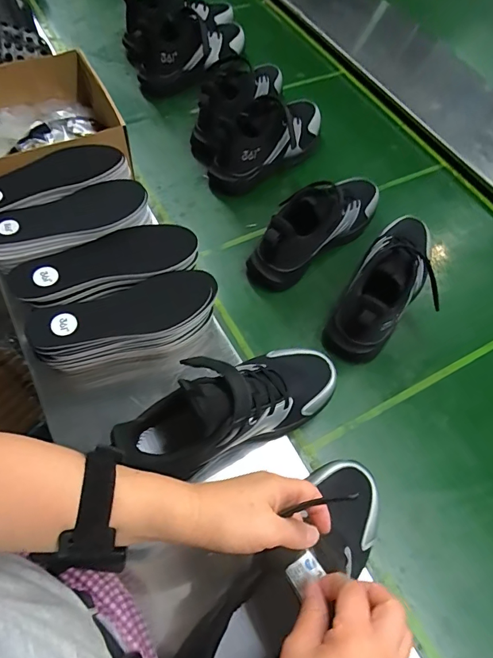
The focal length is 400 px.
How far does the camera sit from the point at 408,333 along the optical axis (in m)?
0.581

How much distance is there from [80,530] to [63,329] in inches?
9.61

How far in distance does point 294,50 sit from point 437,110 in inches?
12.92

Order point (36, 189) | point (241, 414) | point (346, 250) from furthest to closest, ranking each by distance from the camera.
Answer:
point (346, 250) → point (36, 189) → point (241, 414)

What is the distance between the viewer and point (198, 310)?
0.474 m

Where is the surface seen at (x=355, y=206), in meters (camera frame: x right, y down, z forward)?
(0.165, -0.185, 0.603)

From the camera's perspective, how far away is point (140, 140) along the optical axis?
0.759m

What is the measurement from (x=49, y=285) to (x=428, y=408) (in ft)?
1.633

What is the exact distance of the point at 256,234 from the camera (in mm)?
648

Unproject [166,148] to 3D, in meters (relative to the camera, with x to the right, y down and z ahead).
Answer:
(-0.148, -0.334, 0.739)

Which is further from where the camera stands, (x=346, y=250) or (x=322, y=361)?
(x=346, y=250)

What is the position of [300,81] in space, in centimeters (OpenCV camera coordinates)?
(11.2, -51.4, 83.3)

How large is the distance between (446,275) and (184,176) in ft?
1.532

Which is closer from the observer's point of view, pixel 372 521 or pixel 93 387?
pixel 372 521

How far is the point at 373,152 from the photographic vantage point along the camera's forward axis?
76.6 centimetres

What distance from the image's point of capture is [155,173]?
714mm

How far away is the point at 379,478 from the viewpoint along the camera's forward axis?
484mm

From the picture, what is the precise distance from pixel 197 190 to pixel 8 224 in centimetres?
31.4

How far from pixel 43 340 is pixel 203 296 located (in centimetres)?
18.3

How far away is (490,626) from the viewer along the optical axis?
418mm

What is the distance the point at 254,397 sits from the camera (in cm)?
40.0

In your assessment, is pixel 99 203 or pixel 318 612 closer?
pixel 318 612

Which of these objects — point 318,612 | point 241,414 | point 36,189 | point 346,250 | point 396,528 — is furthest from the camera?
point 346,250
